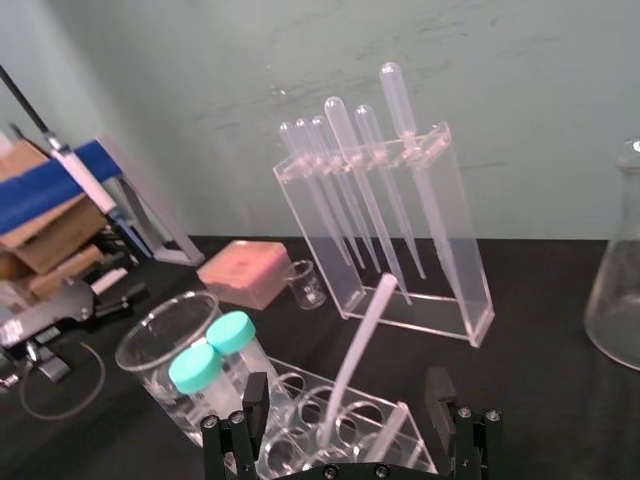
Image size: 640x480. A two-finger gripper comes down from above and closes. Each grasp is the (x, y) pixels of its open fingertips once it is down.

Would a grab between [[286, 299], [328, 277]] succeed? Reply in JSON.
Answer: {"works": true}

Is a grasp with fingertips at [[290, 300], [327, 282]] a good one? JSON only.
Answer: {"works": true}

